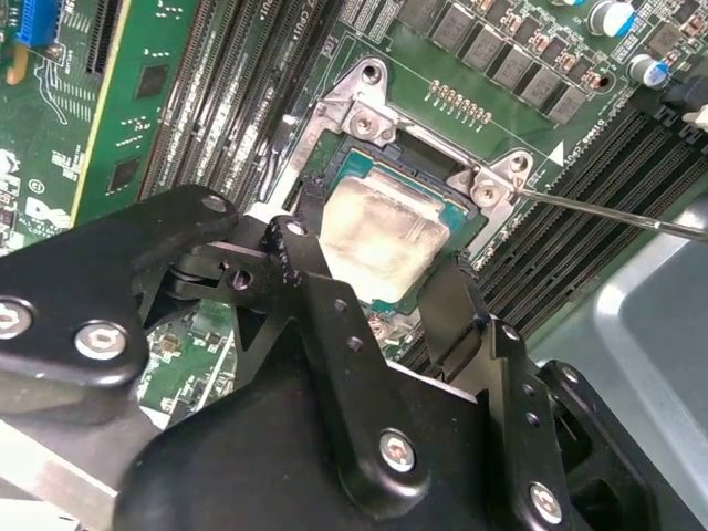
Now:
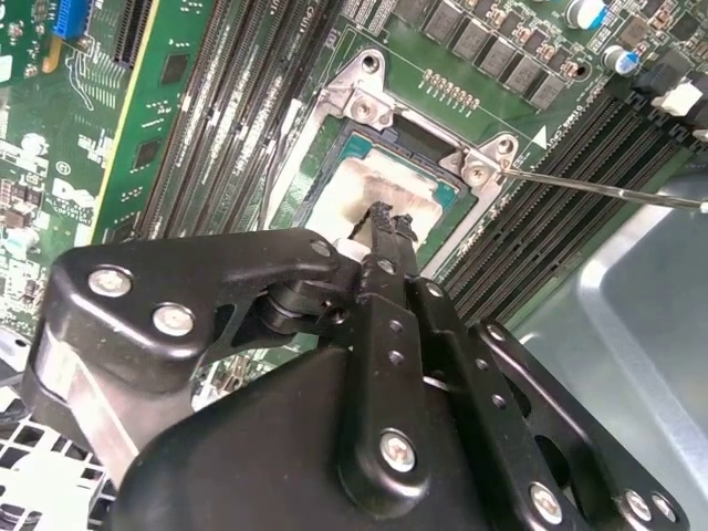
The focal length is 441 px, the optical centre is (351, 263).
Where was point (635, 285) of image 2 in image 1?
[659, 314]
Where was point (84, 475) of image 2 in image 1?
hidden
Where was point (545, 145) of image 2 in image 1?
[563, 162]
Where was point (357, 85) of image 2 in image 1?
[357, 98]
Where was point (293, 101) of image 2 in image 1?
[287, 114]
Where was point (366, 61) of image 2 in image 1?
[367, 71]
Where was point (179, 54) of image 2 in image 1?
[157, 65]
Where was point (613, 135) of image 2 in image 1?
[637, 152]
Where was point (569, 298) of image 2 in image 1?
[584, 323]
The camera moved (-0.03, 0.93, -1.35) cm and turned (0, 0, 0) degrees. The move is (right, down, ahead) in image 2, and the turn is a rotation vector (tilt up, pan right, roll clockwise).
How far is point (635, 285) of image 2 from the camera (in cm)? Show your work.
In image 1: (659, 314)
Lens distortion: small
Corrected for the turn = (659, 314) rotated by (0, 0, 0) degrees = (659, 314)
Shift in y = 314 - 285 = 29 px
Pixels from centre = 314 - 263 = 51 px
Depth = (focal length * move down - pixels from centre * move ahead) / shift = (441 * 0.93 - 51 * (-1.35)) / 29 = (410.13 - (-68.85)) / 29 = 478.98 / 29 = 16.5 cm
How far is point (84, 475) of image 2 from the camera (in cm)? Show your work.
In image 1: hidden, so can't triangulate
Depth ≈ 23.9 cm
